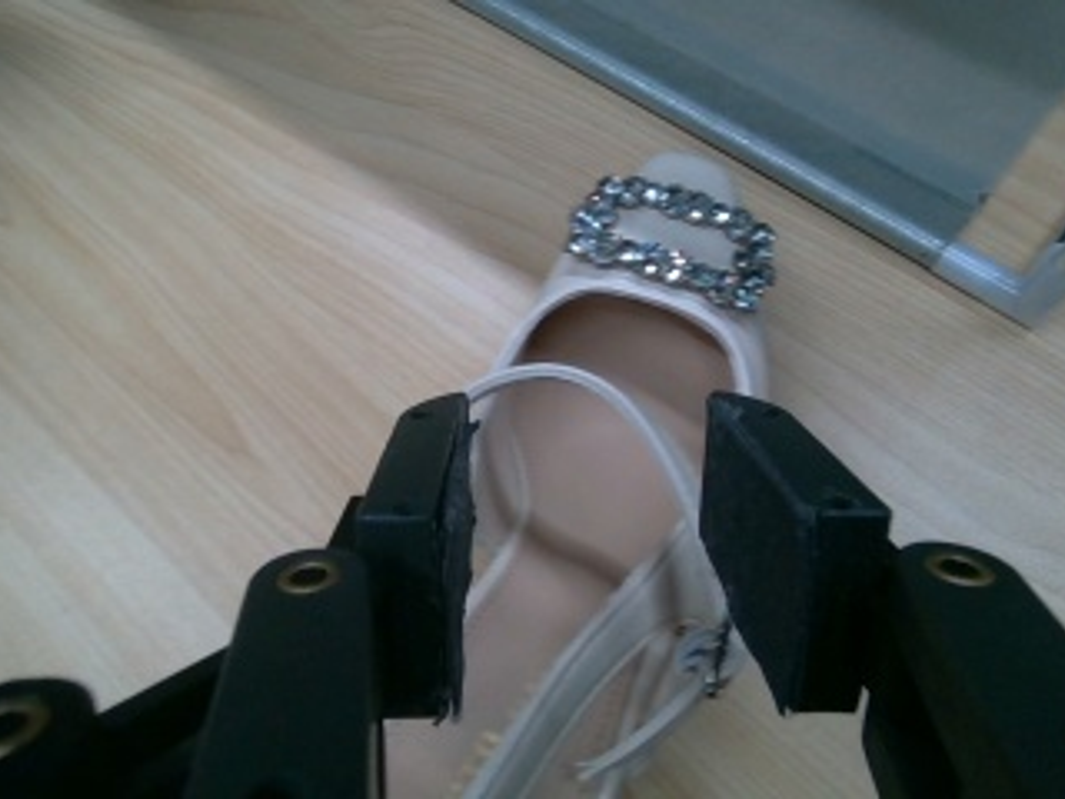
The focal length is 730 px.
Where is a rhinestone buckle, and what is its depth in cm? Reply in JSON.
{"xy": [733, 284], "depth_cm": 19.0}
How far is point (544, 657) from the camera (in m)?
0.20
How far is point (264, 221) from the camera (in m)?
0.26
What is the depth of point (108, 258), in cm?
26.3
